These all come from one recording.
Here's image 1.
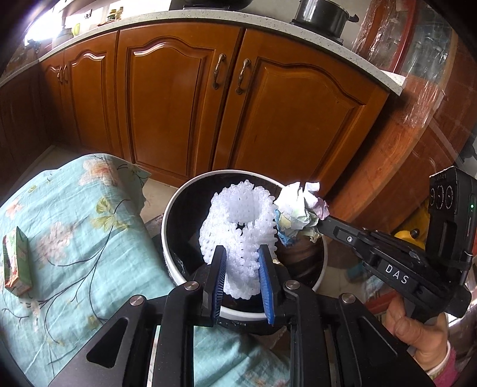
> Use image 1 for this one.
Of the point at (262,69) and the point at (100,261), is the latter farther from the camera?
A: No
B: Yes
A
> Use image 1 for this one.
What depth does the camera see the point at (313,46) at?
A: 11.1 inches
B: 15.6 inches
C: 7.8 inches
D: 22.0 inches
A
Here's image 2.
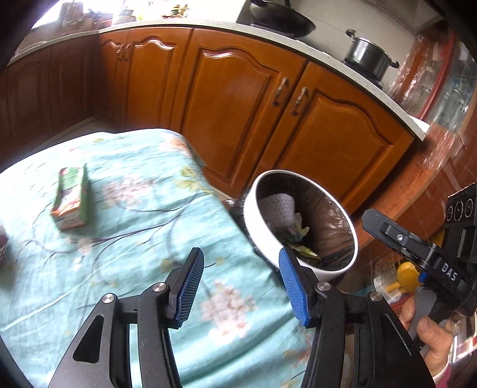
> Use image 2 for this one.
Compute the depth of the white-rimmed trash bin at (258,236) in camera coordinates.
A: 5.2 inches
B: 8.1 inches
B
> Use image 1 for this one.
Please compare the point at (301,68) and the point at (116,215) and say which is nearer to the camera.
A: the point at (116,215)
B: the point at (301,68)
A
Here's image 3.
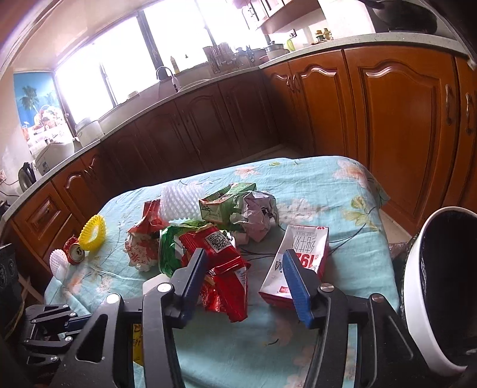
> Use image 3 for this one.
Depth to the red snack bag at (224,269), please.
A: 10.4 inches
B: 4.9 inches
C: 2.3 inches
B
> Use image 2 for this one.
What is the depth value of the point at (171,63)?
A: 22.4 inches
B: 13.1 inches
A
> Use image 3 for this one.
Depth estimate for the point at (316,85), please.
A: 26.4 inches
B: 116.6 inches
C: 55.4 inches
A
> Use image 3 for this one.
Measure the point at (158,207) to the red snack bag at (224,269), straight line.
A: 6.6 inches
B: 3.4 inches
A
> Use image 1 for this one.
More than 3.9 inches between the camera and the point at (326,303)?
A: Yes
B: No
B
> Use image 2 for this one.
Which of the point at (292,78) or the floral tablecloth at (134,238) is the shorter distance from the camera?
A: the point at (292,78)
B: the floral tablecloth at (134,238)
B
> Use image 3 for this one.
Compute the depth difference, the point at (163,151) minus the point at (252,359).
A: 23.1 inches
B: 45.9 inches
B
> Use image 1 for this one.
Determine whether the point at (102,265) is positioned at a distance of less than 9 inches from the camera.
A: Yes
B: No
A
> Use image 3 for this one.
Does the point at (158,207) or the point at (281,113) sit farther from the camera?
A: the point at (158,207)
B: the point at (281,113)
B
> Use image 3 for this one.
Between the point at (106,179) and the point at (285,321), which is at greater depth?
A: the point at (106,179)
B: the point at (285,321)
A
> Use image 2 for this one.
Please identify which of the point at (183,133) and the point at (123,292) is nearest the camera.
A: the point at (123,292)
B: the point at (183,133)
A
